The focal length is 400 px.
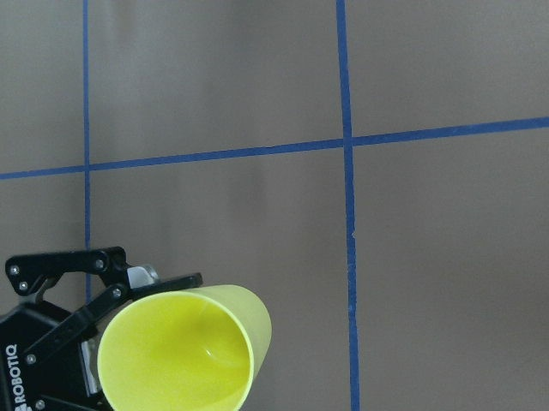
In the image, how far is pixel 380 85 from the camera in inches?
16.93

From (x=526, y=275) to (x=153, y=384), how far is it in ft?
1.130

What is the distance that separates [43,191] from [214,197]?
321 millimetres

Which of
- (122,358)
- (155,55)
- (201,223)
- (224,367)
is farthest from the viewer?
(155,55)

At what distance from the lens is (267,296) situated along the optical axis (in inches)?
18.83

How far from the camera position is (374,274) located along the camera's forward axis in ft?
1.408

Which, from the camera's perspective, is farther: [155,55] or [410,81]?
[155,55]

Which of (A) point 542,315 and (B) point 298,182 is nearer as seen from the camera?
(A) point 542,315

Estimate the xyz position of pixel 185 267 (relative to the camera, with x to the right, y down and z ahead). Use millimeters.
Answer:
(-118, 84, 525)

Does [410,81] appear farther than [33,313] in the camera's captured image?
Yes

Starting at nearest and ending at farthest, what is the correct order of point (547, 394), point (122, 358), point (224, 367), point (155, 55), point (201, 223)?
point (122, 358)
point (224, 367)
point (547, 394)
point (201, 223)
point (155, 55)

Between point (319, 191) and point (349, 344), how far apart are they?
0.174 meters

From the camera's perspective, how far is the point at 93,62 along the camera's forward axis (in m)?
0.597

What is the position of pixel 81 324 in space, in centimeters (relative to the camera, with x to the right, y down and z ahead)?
(-10.4, 6.5, 21.2)

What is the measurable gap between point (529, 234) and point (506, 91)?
0.140 metres

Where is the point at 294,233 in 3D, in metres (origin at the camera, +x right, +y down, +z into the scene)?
(0.023, 0.035, 0.466)

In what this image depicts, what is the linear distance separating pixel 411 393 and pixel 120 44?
1.934ft

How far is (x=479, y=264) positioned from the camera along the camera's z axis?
0.390 metres

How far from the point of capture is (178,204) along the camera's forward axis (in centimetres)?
53.1

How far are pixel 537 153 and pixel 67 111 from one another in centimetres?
62.9

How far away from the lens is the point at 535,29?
374 mm

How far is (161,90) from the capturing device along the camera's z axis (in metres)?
0.545

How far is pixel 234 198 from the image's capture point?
0.498m
